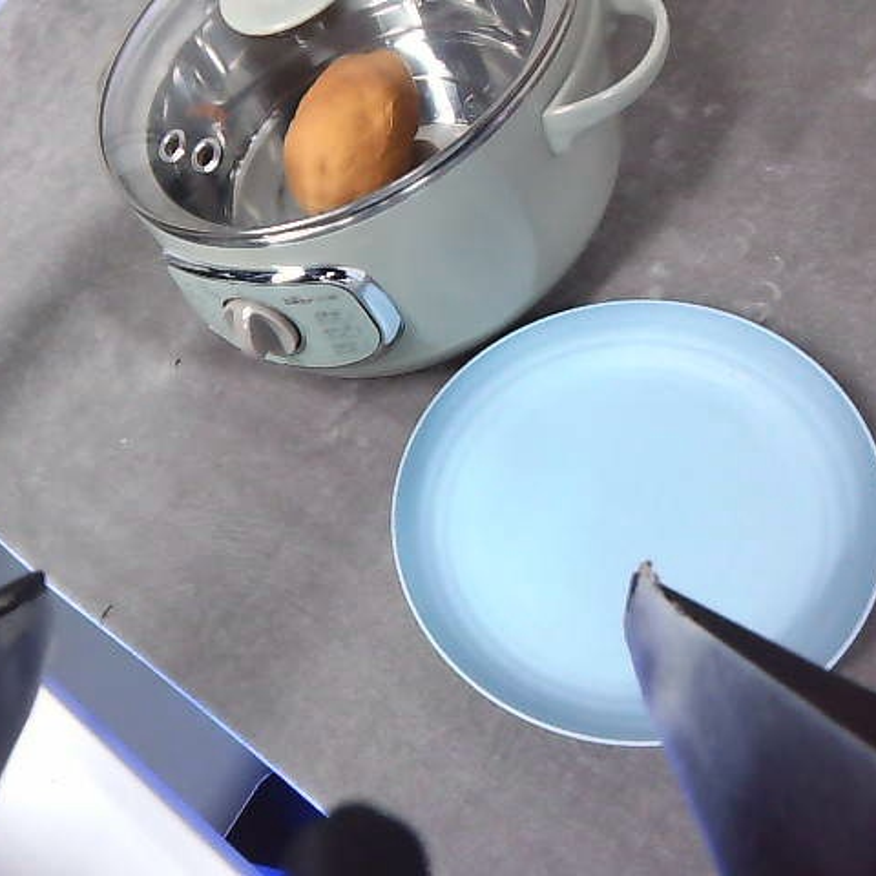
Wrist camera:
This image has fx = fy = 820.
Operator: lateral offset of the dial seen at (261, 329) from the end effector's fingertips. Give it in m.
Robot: left: 0.037m
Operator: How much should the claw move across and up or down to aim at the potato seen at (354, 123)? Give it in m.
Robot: right: 0.007m, up: 0.069m
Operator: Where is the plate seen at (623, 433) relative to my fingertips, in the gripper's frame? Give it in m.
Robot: right: 0.131m, down: 0.065m, forward: 0.242m
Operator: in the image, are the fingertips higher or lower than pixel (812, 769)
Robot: higher
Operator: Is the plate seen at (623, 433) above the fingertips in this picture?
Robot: yes
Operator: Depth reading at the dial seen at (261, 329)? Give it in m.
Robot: 0.383m
